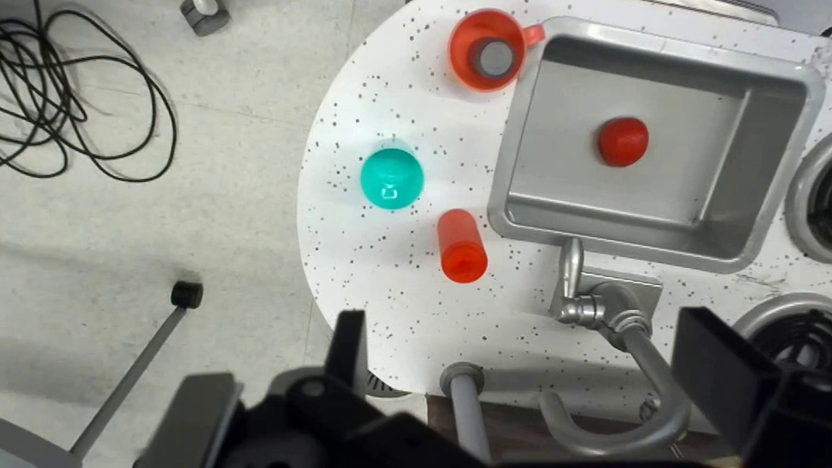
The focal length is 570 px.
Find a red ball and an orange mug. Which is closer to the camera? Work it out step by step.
Red ball: at (622, 141), depth ≈ 52.0 cm
Orange mug: at (491, 36), depth ≈ 40.2 cm
Compare the depths: 40.2 < 52.0
Closer: orange mug
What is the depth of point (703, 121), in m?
0.542
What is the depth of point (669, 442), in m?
0.352
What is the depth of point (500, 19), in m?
0.405
